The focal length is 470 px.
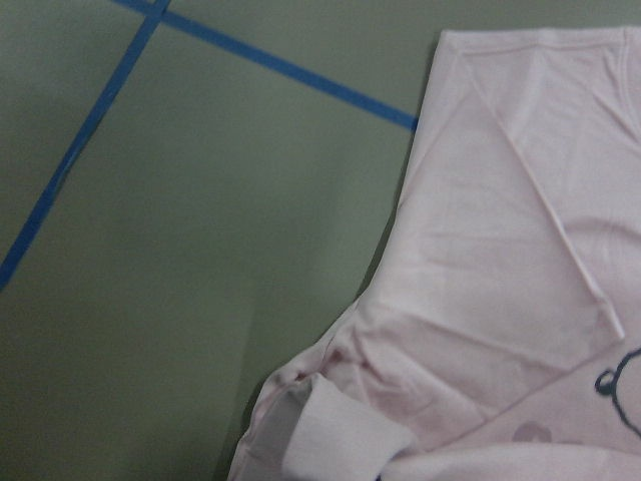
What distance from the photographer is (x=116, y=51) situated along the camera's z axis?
31.8 centimetres

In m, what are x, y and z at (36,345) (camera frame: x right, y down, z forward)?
(-0.176, 0.063, 0.288)

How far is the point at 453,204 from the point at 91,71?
0.259 metres

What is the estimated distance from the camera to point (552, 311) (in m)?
0.291

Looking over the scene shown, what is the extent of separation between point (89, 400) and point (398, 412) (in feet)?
0.615

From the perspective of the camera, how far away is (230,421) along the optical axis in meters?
0.282

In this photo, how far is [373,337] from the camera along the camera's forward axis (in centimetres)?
28.5

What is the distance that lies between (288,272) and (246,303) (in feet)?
0.108

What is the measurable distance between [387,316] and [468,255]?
66 mm

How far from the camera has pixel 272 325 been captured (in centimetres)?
29.1

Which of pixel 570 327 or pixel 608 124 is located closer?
pixel 570 327

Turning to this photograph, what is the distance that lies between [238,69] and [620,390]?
1.050 feet

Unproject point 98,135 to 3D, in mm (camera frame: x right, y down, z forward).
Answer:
(-148, -71, 309)

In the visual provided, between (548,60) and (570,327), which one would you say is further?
(548,60)

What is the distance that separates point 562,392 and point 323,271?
16.4 centimetres

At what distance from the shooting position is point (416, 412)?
28.0 centimetres

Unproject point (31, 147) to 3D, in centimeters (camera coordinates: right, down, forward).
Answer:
(-19.1, -6.3, 30.6)

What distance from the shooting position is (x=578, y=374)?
0.286 metres

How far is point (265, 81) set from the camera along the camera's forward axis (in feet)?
1.042

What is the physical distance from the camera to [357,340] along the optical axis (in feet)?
0.934

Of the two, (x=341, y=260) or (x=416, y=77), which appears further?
(x=416, y=77)
